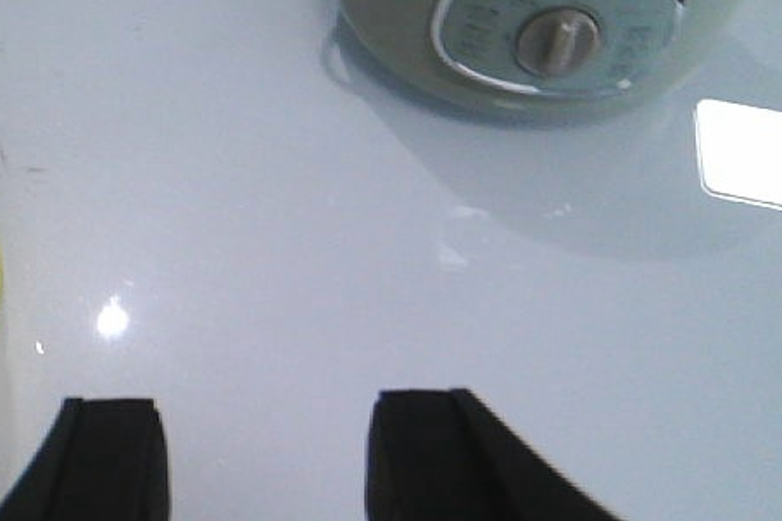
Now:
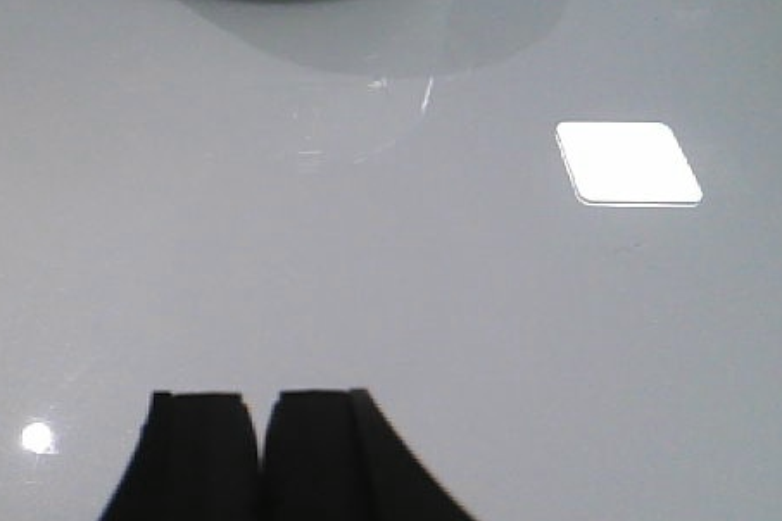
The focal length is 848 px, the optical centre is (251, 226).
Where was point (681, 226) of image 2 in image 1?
out of view
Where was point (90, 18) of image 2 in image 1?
[271, 112]
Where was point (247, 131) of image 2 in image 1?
[423, 312]
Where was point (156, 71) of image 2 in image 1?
[333, 203]
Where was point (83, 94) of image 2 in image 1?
[255, 220]
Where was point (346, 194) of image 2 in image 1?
[522, 428]
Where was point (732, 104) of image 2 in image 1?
out of view
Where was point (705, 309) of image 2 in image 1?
out of view
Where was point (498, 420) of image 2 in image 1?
out of view
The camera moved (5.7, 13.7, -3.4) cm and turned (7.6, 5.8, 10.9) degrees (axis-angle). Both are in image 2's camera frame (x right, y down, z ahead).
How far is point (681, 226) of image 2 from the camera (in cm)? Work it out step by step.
Match in image 1: out of view, so can't triangulate
Estimated depth: about 40.7 cm
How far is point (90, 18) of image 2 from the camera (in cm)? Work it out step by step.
Match in image 1: (271, 112)
Lens distortion: small
Without the rotation = (271, 112) rotated by (-7.6, -5.8, -10.9) degrees = (174, 231)
Disparity in y = 231 - 18 = 213 px
Pixels from centre = 231 - 226 = 5 px
Depth = (focal length * move down - pixels from centre * move ahead) / disparity = (848 * 13.7 - 5 * (-3.4)) / 213 = (11617.6 - (-17)) / 213 = 11634.6 / 213 = 54.6 cm
